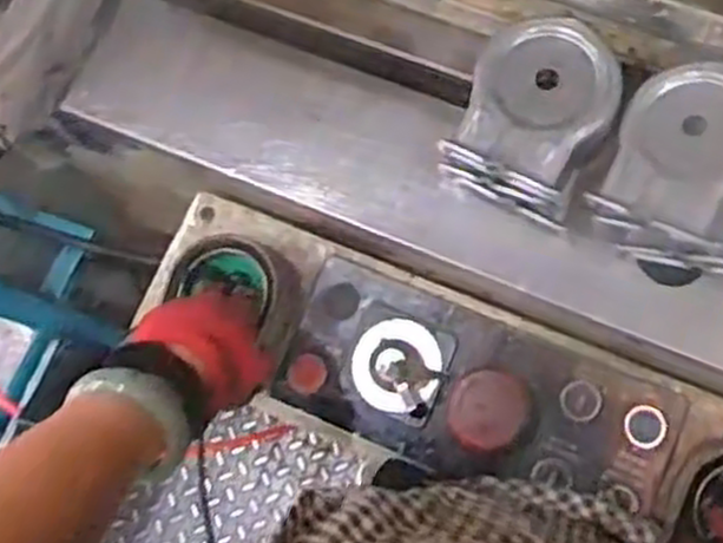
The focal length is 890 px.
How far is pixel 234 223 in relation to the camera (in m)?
0.744

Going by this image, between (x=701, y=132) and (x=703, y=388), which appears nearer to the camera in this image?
(x=701, y=132)

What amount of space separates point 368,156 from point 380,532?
0.379m

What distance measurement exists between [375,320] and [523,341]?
0.115m

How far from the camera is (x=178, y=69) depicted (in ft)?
2.357

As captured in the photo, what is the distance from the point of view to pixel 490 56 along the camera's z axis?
590mm

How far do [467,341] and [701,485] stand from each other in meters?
0.194

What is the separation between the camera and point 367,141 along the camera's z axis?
2.255 feet

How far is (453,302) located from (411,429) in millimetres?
99

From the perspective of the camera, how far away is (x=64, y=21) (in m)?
0.712

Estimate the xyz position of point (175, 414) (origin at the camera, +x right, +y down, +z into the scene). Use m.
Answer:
(-0.103, 0.079, 0.537)

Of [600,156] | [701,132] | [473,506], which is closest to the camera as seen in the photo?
[473,506]

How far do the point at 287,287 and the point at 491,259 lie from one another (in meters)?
0.160

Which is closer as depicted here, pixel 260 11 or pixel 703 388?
pixel 703 388

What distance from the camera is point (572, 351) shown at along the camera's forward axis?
26.22 inches

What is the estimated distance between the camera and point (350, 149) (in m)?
0.690

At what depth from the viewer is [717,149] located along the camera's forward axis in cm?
54.2

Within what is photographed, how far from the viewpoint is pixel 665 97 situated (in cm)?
55.7

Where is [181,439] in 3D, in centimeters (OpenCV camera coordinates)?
(-9.9, 9.3, 53.9)

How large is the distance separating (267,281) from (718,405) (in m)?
0.351

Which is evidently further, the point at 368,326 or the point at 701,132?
the point at 368,326

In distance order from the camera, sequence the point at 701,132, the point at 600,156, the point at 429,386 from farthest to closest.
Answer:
the point at 429,386
the point at 600,156
the point at 701,132

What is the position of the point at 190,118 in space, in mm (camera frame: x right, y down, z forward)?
(-131, -121, 709)
